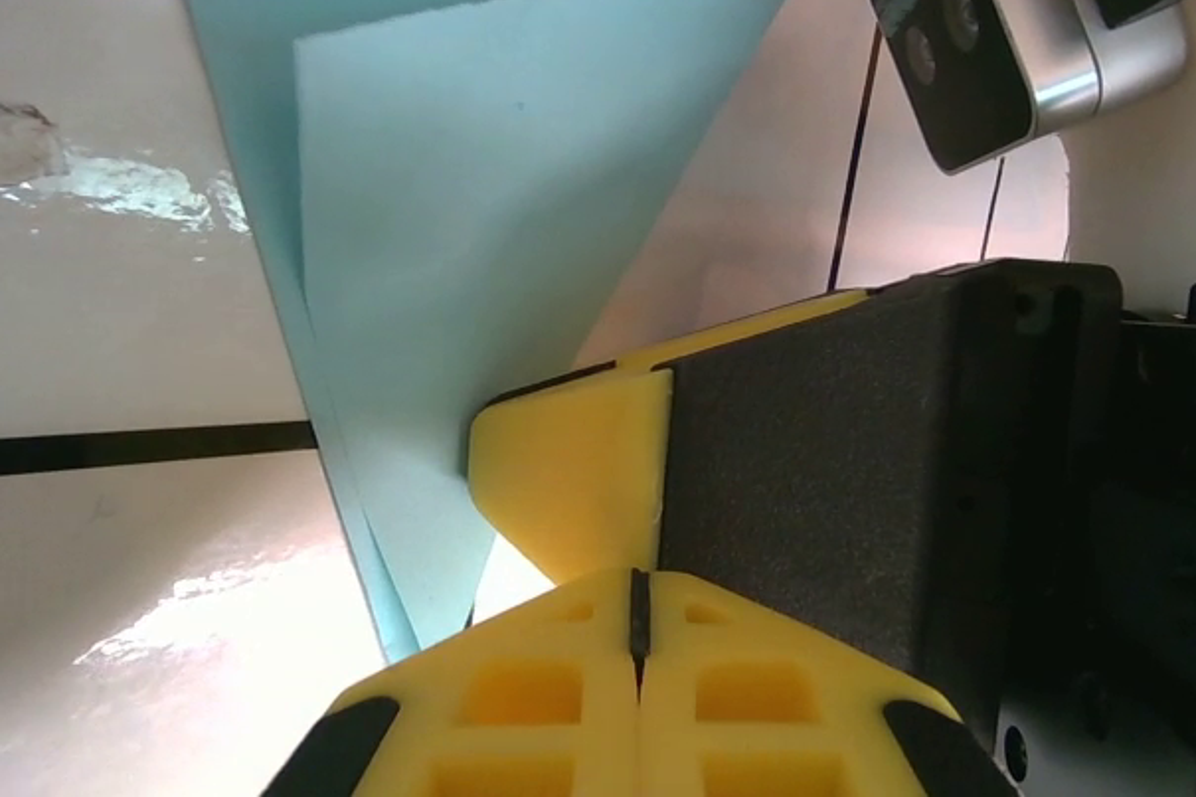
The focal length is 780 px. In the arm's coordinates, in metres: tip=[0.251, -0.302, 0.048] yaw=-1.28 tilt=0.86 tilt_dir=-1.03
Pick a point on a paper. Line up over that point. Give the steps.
Paper: at (477, 54)
Where the gripper would land: (548, 560)
Gap right in the image ≈ 0.011 m, ignoring height (the point only appears left of the landing spot because of the viewpoint)
Gap up in the image ≈ 0.066 m
Image right, in the arm's axes = (cos(yaw), sin(yaw)) = (cos(-1.28), sin(-1.28)) = (0.287, -0.958)
Image up, in the arm's axes = (-sin(yaw), cos(yaw)) = (0.958, 0.287)
Move = gap right * image right + gap up * image up = 0.011 * (0.287, -0.958) + 0.066 * (0.958, 0.287) = (0.066, 0.008) m
New position = tip + move = (0.251, -0.302) + (0.066, 0.008) = (0.317, -0.294) m
Distance to move = sqrt(0.066^2 + 0.008^2) = 0.066 m
Already lined up (within 0.02 m)? 0.066 >= 0.02, so no
